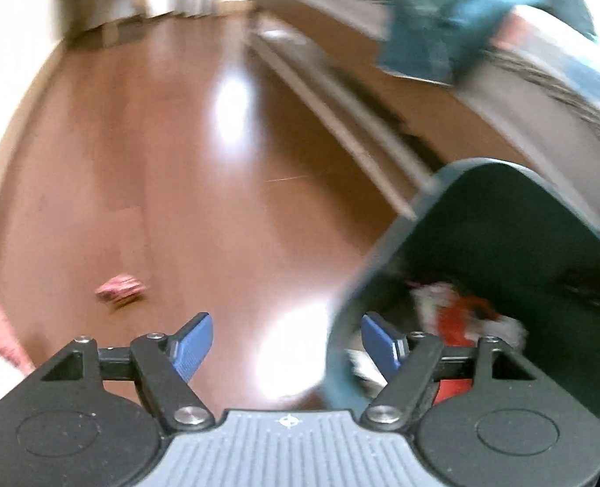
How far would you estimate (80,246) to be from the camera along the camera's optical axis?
456 millimetres

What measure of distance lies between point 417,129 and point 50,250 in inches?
26.37

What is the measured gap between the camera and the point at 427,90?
492 millimetres

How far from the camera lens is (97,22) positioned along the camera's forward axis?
1.07m

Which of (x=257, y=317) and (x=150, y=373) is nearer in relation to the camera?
(x=150, y=373)

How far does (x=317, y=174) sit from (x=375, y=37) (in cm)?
31.8

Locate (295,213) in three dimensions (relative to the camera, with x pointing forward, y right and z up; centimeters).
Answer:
(58.7, -0.8, 5.4)

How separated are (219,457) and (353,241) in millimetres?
534

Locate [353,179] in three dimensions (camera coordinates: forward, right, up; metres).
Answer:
(0.681, 0.113, 0.135)

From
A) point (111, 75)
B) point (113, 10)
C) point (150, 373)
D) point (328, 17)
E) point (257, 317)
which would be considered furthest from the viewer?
point (113, 10)

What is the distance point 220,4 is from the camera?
4.141ft

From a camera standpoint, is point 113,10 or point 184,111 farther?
point 113,10

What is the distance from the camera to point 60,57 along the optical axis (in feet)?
2.82

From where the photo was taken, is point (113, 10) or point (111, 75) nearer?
point (111, 75)

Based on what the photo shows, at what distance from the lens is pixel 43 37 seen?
688mm

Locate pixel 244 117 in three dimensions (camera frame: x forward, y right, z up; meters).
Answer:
(0.763, -0.135, 0.309)

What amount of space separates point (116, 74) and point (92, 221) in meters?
0.65

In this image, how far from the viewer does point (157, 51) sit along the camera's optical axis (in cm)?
98.1

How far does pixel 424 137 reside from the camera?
0.53m

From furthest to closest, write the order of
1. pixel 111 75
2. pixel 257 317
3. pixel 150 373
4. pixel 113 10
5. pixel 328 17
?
pixel 113 10 > pixel 111 75 > pixel 328 17 > pixel 257 317 > pixel 150 373

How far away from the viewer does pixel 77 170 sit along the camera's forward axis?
556 millimetres

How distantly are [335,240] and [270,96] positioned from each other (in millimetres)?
519

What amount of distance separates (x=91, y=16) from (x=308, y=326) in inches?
63.93
